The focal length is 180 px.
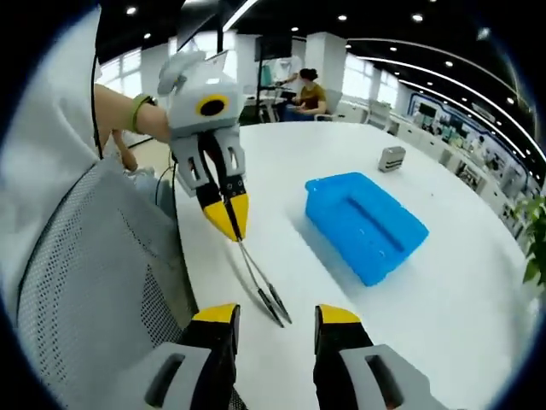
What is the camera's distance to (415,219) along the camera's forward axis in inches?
7.90

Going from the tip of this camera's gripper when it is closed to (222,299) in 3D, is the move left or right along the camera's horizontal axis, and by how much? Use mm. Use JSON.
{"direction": "left", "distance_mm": 62}

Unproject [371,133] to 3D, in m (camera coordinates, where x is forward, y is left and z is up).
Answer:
(0.783, -0.507, 0.448)

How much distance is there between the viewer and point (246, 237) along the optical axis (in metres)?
0.243

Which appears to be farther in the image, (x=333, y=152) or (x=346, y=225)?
(x=333, y=152)

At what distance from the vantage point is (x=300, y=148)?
0.496 metres

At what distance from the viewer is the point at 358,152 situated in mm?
520

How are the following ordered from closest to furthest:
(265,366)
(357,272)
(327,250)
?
(265,366), (357,272), (327,250)

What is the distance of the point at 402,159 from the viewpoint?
1.407 feet

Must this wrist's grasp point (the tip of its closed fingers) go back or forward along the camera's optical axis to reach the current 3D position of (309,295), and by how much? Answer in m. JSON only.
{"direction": "forward", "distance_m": 0.058}

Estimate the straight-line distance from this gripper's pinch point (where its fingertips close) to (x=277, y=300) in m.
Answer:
0.053

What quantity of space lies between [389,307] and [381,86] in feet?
22.756

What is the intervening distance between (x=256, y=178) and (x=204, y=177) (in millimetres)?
194

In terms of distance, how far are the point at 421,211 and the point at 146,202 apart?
1.707 feet

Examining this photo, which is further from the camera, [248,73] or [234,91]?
[248,73]

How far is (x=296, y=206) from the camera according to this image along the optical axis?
296 millimetres

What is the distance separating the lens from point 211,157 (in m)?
0.196

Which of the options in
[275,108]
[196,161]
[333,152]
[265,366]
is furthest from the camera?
[275,108]

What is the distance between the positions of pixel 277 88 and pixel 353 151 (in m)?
1.495

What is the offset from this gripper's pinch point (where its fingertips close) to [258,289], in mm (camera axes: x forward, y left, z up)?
(61, 23, -15)

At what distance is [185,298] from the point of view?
19.0 cm

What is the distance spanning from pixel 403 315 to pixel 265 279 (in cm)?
17.9

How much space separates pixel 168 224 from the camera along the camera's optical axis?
241 mm

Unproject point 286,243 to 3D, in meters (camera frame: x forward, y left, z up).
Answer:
(0.238, -0.014, -0.033)

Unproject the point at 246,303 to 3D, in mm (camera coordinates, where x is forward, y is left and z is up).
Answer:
(174, 31, -90)

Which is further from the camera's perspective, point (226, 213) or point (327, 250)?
point (327, 250)

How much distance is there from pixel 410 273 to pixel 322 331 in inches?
8.44
